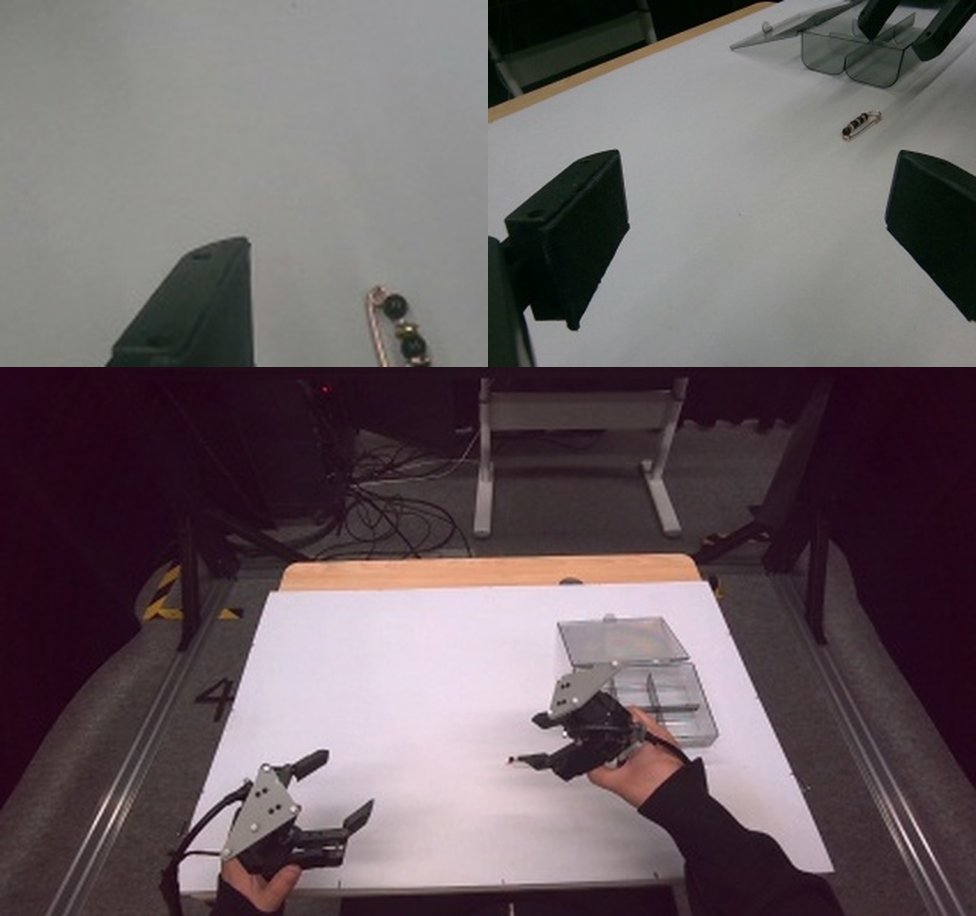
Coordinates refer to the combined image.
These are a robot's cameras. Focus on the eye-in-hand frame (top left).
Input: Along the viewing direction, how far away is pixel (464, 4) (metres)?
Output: approx. 0.244 m
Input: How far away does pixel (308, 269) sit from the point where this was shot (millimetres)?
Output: approx. 191 mm
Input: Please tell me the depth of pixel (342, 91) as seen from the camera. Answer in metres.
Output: approx. 0.226 m
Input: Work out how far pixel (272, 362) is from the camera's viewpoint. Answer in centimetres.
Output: approx. 17.6 cm
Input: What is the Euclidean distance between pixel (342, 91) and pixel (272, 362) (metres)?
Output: approx. 0.103 m
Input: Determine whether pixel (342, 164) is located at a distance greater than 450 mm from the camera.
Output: no
